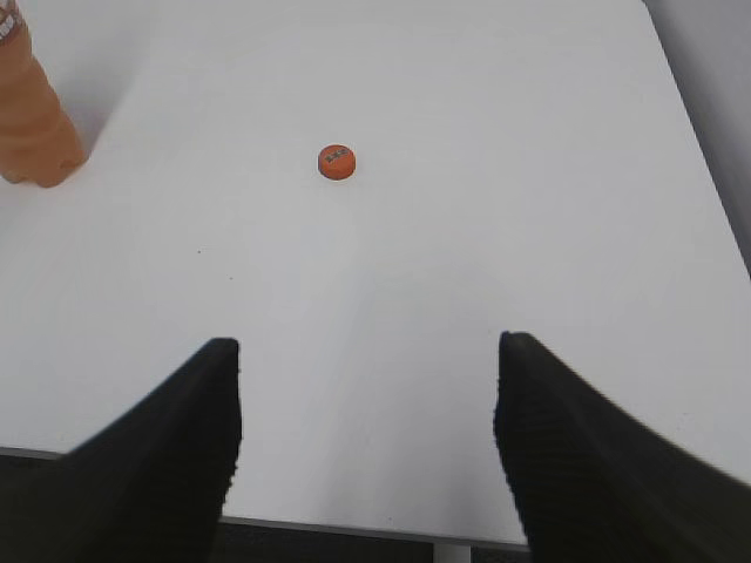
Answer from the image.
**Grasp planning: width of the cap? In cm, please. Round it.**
3

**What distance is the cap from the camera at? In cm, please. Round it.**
45

